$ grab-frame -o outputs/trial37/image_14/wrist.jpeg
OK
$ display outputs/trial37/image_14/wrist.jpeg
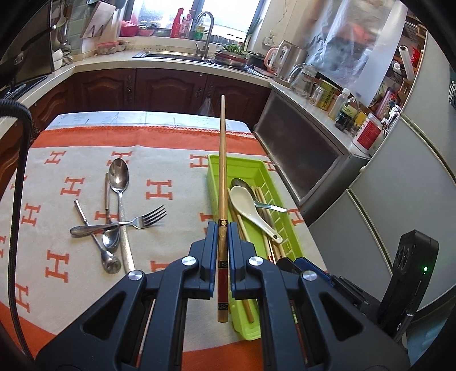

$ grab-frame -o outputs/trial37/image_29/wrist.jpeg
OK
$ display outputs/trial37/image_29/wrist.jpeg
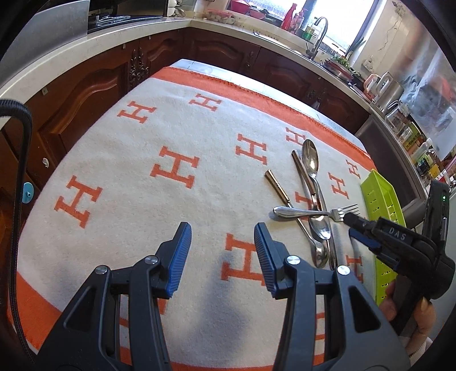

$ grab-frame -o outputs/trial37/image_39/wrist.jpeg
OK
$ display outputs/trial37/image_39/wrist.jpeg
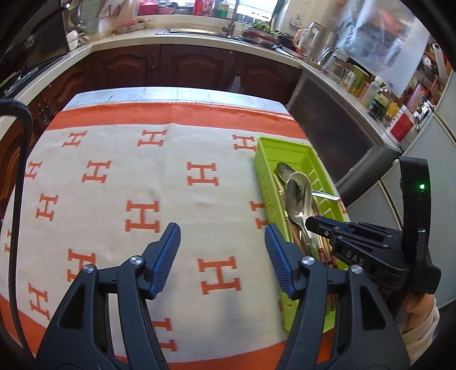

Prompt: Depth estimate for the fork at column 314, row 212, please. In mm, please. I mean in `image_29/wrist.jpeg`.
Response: approximately 197 millimetres

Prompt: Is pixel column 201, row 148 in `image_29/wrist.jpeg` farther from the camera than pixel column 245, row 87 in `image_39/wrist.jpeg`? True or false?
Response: false

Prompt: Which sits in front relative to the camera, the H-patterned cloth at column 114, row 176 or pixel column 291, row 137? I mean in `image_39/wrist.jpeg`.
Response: the H-patterned cloth at column 114, row 176

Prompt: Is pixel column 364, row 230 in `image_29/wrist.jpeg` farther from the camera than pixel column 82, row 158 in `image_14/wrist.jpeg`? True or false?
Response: false

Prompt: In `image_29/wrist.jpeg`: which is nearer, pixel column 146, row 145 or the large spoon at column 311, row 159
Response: pixel column 146, row 145

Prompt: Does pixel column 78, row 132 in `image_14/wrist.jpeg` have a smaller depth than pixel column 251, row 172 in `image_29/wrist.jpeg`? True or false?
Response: false

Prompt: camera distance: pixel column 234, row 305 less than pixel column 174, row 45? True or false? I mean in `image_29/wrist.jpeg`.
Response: true

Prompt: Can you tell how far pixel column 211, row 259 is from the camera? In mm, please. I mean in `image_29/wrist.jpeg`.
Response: approximately 139 millimetres

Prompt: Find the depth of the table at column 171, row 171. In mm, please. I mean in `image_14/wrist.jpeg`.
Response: approximately 328 millimetres

